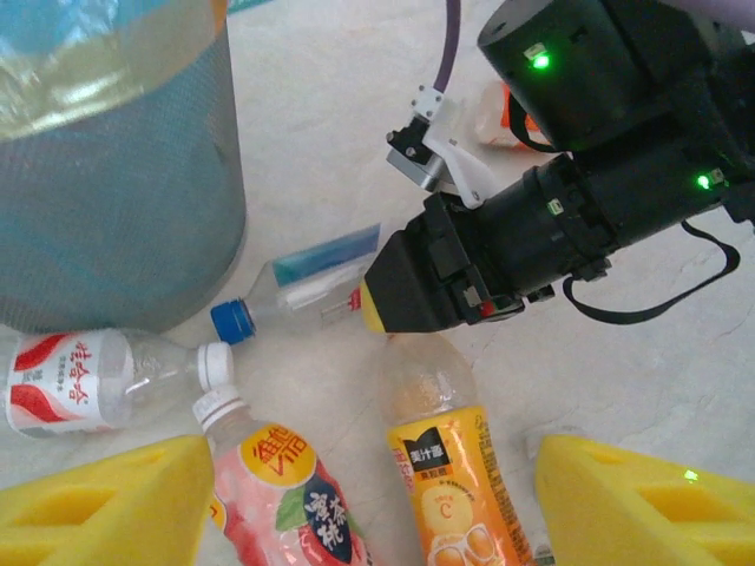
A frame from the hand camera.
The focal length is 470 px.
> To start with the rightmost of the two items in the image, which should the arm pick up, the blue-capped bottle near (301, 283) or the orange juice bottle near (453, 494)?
The orange juice bottle.
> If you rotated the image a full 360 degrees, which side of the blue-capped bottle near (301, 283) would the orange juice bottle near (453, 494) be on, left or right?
Right.
